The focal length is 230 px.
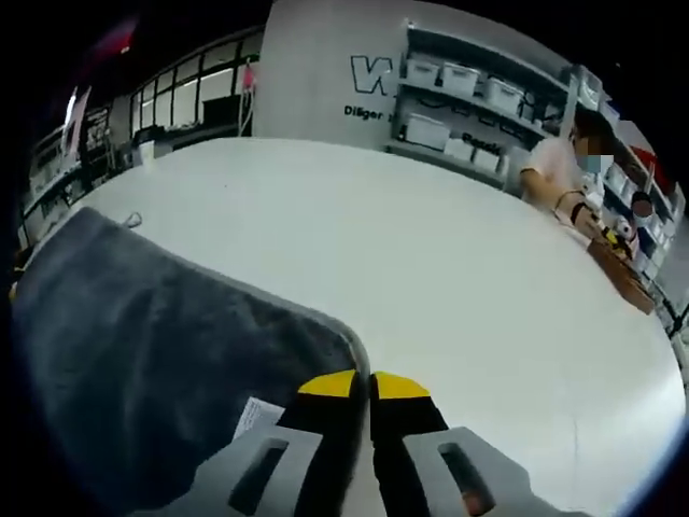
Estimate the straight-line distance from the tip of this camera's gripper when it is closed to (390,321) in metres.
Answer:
0.04

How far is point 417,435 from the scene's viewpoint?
2.25 inches

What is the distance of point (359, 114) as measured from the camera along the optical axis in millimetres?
2065

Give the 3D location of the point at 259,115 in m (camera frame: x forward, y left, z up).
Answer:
(2.133, 1.167, 1.830)

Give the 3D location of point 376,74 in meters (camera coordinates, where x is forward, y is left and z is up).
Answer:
(1.752, -0.210, 2.015)

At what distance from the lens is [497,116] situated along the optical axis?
1.50 meters

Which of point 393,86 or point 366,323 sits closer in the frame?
point 366,323

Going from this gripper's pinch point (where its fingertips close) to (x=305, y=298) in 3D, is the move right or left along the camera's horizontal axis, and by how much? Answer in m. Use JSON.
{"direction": "left", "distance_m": 0.049}

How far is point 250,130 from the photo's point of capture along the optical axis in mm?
2229

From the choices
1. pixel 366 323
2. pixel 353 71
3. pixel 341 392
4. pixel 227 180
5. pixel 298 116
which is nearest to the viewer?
pixel 341 392

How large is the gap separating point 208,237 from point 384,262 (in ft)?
0.62

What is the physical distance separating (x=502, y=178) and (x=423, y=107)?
1.07 metres

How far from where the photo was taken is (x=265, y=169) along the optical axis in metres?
0.41

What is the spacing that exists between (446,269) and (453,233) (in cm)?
10.2

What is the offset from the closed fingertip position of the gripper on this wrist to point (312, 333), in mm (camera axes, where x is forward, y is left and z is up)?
(9, 38, 14)

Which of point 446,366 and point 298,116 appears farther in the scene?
point 298,116

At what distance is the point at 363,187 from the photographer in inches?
15.09

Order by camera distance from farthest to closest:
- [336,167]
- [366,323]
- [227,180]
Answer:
[336,167] → [227,180] → [366,323]

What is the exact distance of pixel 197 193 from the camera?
0.972 ft

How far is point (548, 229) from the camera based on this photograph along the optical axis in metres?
0.47

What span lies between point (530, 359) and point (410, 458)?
0.542 ft

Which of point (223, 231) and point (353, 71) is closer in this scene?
point (223, 231)

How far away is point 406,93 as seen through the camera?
179.2 cm

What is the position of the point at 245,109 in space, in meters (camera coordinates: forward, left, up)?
(1.930, 1.272, 1.816)

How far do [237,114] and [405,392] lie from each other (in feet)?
10.38

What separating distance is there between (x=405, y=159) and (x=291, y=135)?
2177 mm

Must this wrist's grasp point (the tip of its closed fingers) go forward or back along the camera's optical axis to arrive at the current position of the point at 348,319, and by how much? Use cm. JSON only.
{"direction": "forward", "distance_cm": 2.8}
